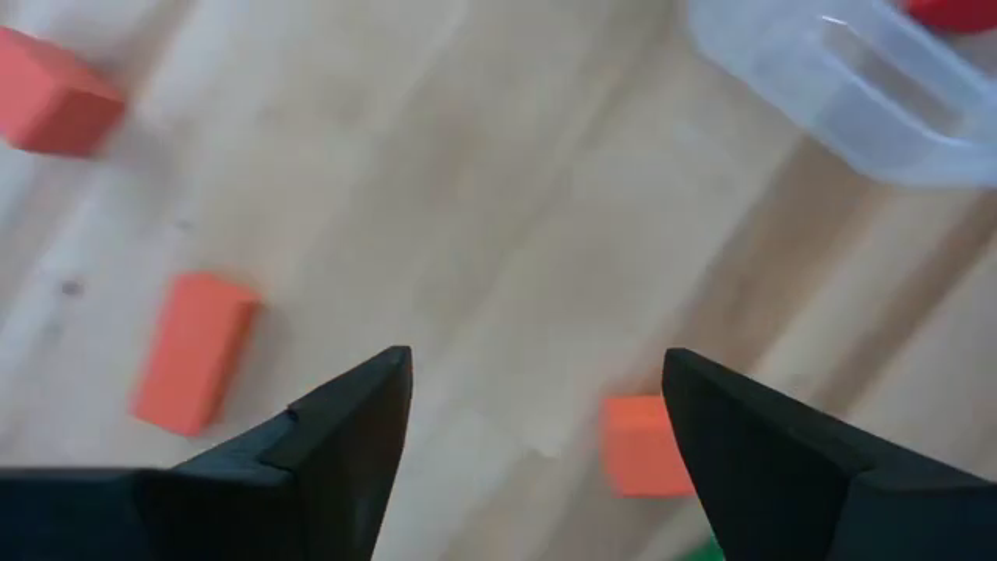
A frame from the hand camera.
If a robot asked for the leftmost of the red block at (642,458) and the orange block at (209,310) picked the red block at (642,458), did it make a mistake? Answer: yes
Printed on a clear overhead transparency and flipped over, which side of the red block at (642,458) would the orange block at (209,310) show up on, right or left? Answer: right
